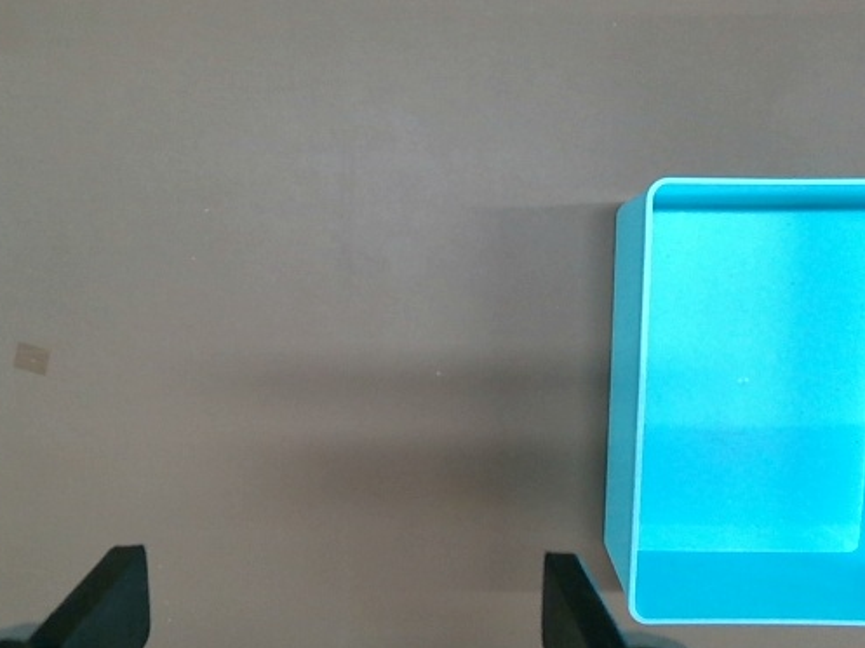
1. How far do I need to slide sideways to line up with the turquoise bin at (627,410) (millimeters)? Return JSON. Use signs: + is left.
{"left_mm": -188}
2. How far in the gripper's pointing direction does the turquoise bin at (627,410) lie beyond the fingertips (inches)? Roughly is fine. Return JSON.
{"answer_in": 13}
